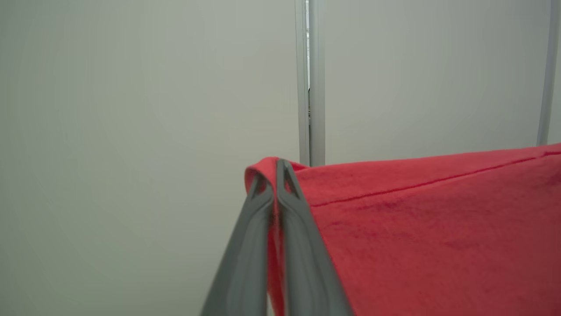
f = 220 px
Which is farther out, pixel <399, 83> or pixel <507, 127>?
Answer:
Pixel <507, 127>, by depth.
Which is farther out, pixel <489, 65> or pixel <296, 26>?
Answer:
Pixel <489, 65>, by depth.
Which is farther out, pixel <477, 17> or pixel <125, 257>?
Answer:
Pixel <477, 17>, by depth.
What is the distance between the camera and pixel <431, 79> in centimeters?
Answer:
It's 61.3 cm away.
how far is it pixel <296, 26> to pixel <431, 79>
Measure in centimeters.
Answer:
~41.9 cm
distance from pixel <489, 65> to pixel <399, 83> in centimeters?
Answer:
Straight line: 32.5 cm.
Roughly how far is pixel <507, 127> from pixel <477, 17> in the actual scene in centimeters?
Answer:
Best guess: 37.4 cm.
